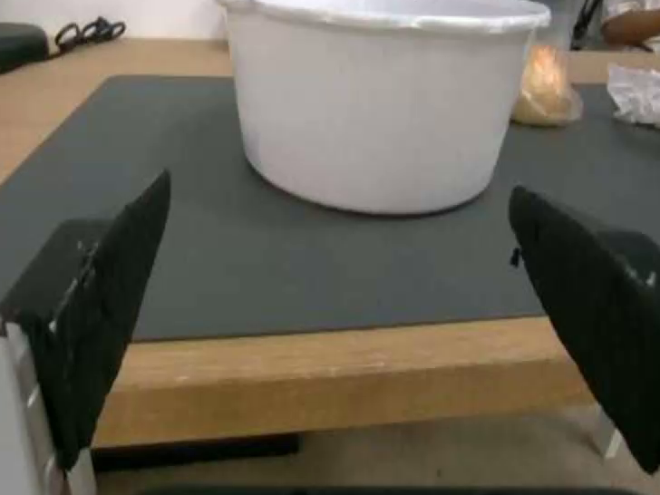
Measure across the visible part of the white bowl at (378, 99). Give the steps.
Physical size ≈ 17.8 cm
Endpoints: (235, 88), (511, 110)
Apparent size = sqrt((511 - 235)^2 + (110 - 88)^2) = 277 px
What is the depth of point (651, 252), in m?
0.090
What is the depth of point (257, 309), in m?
0.204
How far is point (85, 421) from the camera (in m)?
0.085
